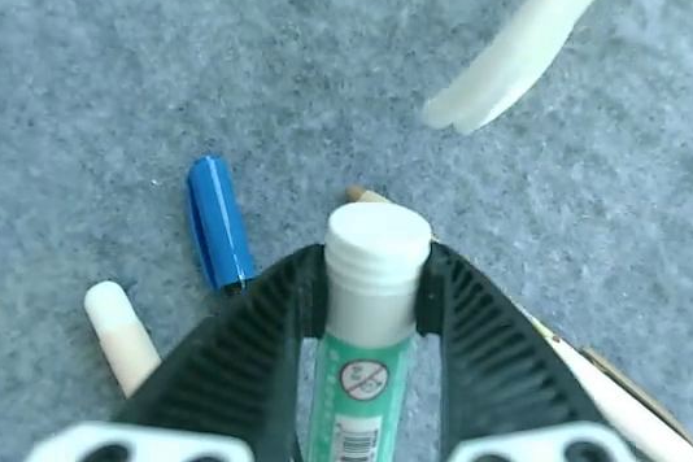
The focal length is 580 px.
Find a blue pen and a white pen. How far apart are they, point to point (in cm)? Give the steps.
Blue pen: at (219, 221), depth ≈ 17.6 cm
White pen: at (118, 332), depth ≈ 16.7 cm
Offset in the image plane ≈ 4.0 cm
Depth offset = 17.6 − 16.7 = 0.9 cm
Straight-line distance = √(offset in the image plane² + depth offset²) = √(4.0² + 0.9²) = 4.1 cm
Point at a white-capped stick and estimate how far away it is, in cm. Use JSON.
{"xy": [376, 230], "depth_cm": 11.6}
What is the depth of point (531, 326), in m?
0.10
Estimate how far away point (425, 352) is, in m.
0.18
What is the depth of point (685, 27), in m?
0.21
